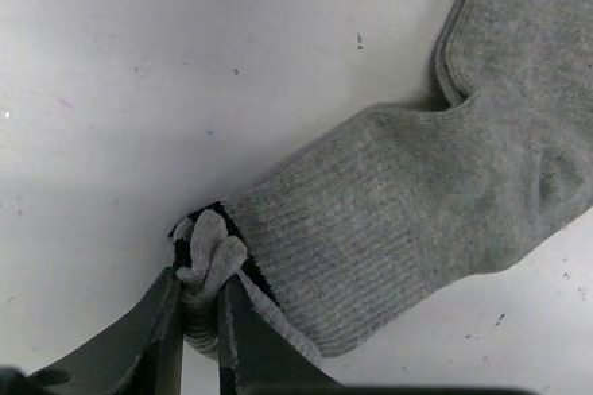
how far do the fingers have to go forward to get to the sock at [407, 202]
Something like 28 mm.
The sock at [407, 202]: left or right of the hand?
From what I can see, right.
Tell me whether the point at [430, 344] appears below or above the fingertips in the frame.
The point at [430, 344] appears below the fingertips in the frame.
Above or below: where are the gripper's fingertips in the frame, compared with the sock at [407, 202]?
The gripper's fingertips appear below the sock at [407, 202] in the frame.
